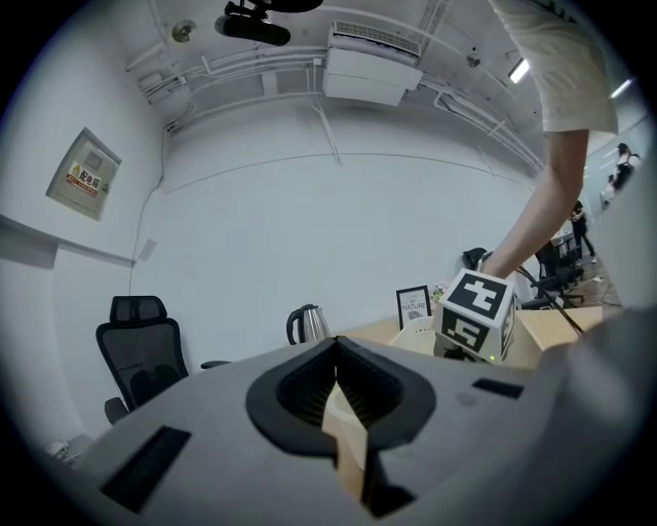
In the depth comparison of the steel kettle near column 309, row 324 and the point at column 429, row 210, the closer one is the steel kettle near column 309, row 324.
In the depth comparison of the point at column 201, row 286 and the point at column 229, row 185, the closer one is the point at column 201, row 286.
In the depth comparison of the point at column 343, row 190 and the point at column 221, row 240, the closer one is the point at column 221, row 240.
